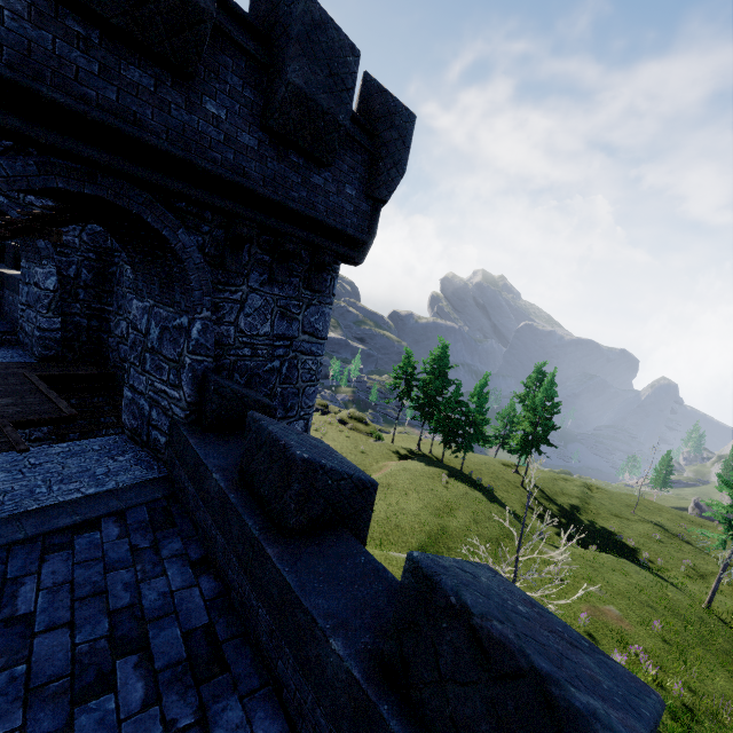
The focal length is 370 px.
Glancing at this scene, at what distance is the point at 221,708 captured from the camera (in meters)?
3.09

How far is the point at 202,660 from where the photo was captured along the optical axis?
346 cm

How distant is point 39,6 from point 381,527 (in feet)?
77.5

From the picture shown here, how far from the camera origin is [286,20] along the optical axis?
513 cm

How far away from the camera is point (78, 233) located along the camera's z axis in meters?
10.8

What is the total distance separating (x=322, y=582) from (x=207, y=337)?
13.9 ft

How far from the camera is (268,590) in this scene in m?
3.47

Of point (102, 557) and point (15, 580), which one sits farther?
point (102, 557)

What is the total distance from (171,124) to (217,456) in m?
4.35

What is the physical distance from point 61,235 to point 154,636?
18.0ft

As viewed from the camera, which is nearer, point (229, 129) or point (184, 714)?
point (184, 714)

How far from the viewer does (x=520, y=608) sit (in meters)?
2.52

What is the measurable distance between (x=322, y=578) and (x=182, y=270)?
4.81m

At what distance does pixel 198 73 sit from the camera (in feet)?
15.3

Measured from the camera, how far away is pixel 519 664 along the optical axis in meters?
1.86

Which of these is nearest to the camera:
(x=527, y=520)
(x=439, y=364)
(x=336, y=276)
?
(x=336, y=276)

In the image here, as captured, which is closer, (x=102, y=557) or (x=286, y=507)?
(x=286, y=507)

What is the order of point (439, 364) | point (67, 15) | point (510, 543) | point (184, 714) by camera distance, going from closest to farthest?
point (184, 714), point (67, 15), point (510, 543), point (439, 364)

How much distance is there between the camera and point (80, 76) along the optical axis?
3807 millimetres

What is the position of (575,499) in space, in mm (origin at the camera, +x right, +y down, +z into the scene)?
(22741, 14517, 39875)

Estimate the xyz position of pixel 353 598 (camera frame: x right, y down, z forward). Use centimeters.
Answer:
(-11, 201, 318)

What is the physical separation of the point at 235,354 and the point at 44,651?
14.7ft

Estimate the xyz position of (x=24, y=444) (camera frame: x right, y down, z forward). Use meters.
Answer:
(-5.80, 1.33, 6.22)
